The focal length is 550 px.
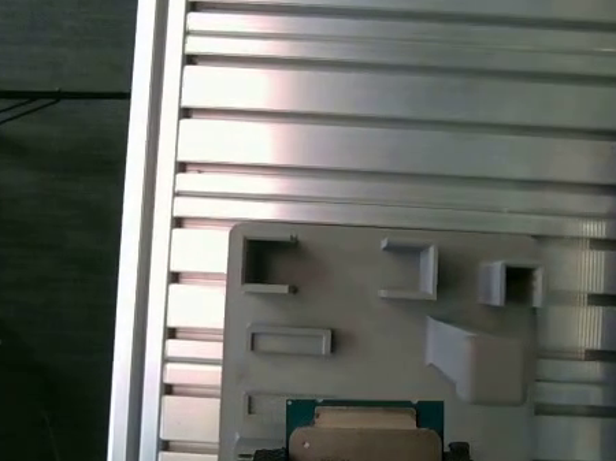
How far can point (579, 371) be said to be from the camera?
0.372m

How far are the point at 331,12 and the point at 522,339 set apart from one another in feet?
0.897

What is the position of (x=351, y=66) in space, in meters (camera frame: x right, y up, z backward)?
(0.032, 0.120, -0.401)

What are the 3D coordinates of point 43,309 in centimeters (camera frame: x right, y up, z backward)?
(-60.7, -18.2, -125.7)

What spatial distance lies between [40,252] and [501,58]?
3.853ft

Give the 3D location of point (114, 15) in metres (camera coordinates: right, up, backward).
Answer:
(-0.459, 0.509, -1.327)

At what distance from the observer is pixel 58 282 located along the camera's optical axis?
1.264 m

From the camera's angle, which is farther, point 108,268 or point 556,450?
point 108,268

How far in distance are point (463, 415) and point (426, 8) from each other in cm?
29.4

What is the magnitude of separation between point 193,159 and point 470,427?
274mm

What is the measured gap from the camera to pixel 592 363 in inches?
14.67

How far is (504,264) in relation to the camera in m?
0.337

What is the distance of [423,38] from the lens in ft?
1.313

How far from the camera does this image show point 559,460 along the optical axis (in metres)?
0.368

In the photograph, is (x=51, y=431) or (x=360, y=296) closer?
(x=360, y=296)

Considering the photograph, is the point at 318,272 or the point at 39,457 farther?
the point at 39,457

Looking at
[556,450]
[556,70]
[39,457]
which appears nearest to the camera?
[556,450]

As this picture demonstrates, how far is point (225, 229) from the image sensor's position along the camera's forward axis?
396 millimetres

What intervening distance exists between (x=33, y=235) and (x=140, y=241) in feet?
3.354

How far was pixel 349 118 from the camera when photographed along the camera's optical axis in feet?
1.306

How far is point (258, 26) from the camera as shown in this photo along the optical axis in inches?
16.05

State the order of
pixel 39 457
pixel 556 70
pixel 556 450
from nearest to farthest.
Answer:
pixel 556 450
pixel 556 70
pixel 39 457

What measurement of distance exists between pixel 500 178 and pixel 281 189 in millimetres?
158
